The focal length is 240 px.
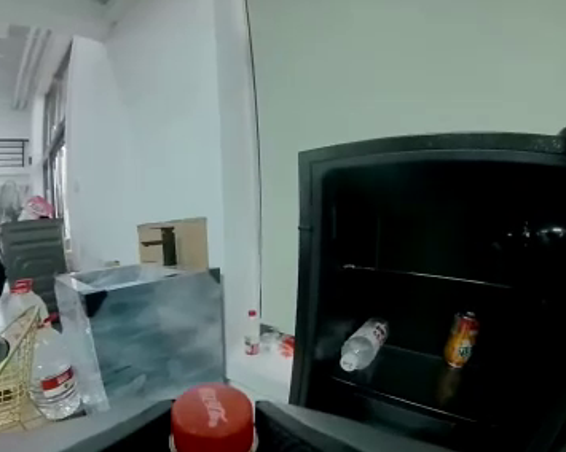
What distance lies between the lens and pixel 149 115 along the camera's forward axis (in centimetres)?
117.5

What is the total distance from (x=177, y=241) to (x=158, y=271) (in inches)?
7.04

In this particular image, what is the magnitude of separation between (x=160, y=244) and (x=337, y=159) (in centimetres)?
86.7

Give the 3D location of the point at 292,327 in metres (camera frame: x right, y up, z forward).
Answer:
(0.056, -0.448, 1.025)

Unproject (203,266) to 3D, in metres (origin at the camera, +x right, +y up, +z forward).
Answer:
(-0.333, -0.165, 0.964)

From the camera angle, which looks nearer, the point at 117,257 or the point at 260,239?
the point at 260,239

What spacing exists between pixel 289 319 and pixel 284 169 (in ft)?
2.122

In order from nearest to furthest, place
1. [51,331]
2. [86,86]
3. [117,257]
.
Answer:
[51,331] → [117,257] → [86,86]

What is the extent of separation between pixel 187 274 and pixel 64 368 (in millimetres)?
846

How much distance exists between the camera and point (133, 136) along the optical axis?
1.263 m

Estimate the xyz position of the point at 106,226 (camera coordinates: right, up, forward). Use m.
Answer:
(-1.284, 0.054, 1.485)

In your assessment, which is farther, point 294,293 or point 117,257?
point 117,257

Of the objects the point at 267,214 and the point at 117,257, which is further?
the point at 117,257

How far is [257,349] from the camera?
94.6cm

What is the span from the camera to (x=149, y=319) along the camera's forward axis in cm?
61.0

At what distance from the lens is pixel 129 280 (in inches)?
37.26

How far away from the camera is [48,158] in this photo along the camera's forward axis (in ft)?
11.159

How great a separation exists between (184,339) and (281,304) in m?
0.476

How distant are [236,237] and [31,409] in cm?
140.2

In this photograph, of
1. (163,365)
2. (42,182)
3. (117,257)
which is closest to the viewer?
(163,365)

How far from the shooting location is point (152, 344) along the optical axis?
0.608 m

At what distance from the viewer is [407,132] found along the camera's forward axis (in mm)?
809

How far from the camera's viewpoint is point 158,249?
1030 millimetres
